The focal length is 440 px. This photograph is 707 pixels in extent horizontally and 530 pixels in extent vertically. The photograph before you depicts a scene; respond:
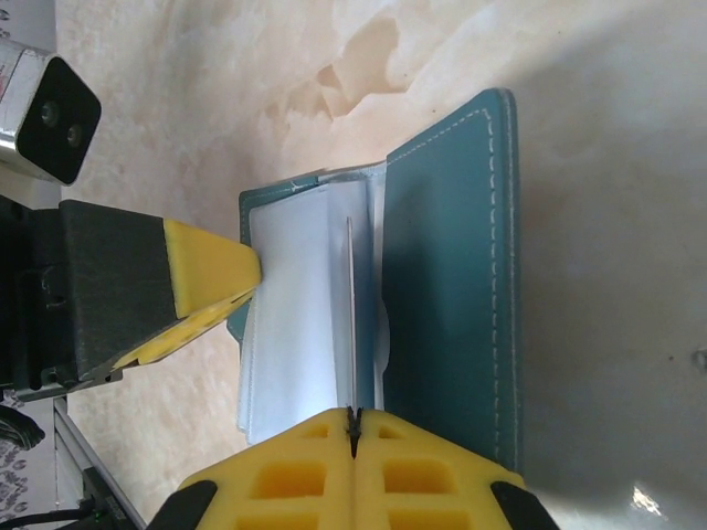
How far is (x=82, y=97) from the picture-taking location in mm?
183

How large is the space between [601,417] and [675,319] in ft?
0.089

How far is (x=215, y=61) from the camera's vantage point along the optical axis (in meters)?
0.222

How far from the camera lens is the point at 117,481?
392 mm

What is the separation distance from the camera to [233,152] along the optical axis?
0.212m

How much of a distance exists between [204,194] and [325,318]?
0.131 meters

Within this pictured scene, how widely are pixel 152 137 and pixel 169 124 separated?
3.0cm

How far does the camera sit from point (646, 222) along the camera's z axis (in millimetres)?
89

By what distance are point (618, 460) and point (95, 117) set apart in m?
0.230

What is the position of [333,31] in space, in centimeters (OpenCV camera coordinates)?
(-0.7, -8.6, 15.6)

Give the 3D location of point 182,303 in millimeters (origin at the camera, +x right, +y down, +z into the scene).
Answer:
(-57, 11, 145)

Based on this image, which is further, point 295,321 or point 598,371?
point 295,321

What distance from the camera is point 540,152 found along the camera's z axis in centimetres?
10.4

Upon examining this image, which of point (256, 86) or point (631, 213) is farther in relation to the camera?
point (256, 86)

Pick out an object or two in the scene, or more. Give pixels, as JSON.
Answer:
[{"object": "clear sleeves", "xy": [293, 320]}]

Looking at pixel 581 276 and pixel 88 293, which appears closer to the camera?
pixel 581 276

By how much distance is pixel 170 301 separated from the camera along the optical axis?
0.144 meters

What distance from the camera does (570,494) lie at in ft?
0.335
